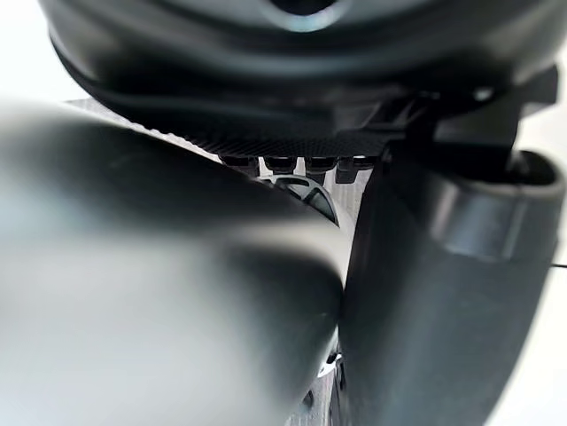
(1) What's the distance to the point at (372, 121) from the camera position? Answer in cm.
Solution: The depth is 5.9 centimetres.
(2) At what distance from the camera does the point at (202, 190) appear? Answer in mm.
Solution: The camera is 62 millimetres from the point at (202, 190).
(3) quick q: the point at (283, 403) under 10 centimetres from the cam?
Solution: yes
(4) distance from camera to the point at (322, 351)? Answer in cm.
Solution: Its depth is about 8.0 centimetres.
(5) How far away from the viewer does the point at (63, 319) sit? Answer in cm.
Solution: Depth: 4.3 centimetres.
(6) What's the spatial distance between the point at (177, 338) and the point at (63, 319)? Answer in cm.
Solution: Straight line: 1.8 centimetres.
